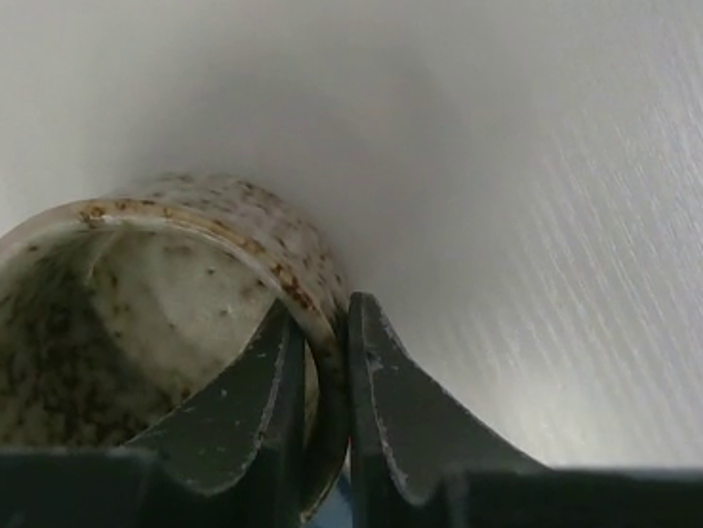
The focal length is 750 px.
> How far does the camera sit from the spot at pixel (214, 117)?
A) 9.4 cm B) 5.8 cm C) 3.5 cm D) 15.4 cm
D
> Say the depth of the spot at pixel (345, 233).
A) 15.4 cm B) 29.3 cm
A
> How far is the spot at pixel (471, 161) located from the spot at pixel (63, 311)?
A) 2.4 cm B) 16.5 cm C) 8.7 cm D) 4.6 cm
C
